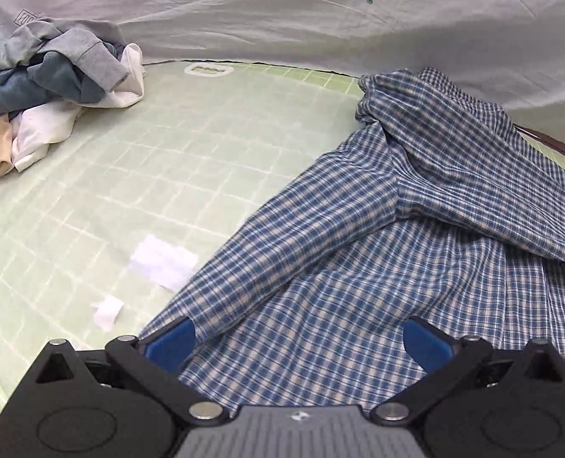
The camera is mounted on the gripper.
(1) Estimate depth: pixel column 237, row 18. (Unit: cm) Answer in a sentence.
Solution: The camera is separated from pixel column 237, row 18 by 49.0 cm.
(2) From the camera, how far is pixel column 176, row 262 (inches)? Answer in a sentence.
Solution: The camera is separated from pixel column 176, row 262 by 10.2 in.
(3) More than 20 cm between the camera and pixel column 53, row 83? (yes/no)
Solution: Yes
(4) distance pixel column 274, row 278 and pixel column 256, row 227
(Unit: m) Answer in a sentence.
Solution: Measured point to point, pixel column 274, row 278 and pixel column 256, row 227 are 0.045 m apart.
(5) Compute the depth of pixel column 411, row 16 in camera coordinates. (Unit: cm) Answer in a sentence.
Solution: In this image, the depth of pixel column 411, row 16 is roughly 40.4 cm.
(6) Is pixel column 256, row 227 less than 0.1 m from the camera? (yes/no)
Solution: No
